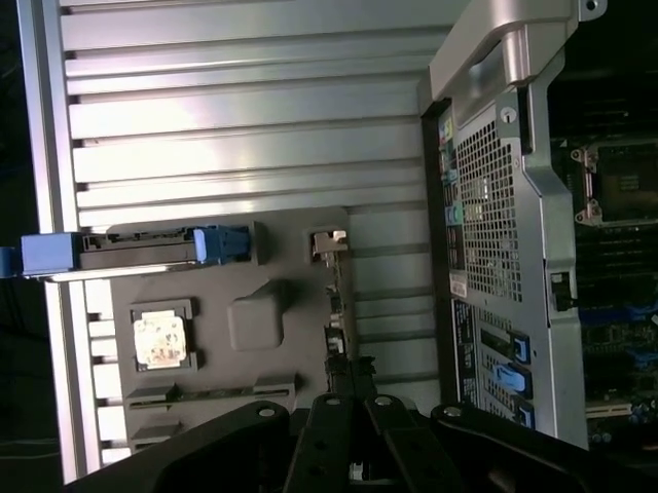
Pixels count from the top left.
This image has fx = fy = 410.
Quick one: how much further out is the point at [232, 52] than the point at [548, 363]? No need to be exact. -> It's 6 inches deeper.
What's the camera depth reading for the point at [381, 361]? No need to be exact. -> Approximately 15 inches.
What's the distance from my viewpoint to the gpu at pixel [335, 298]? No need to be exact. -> Around 12 inches.
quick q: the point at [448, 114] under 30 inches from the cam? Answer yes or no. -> yes
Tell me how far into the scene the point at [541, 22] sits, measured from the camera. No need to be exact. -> It's 8 inches away.
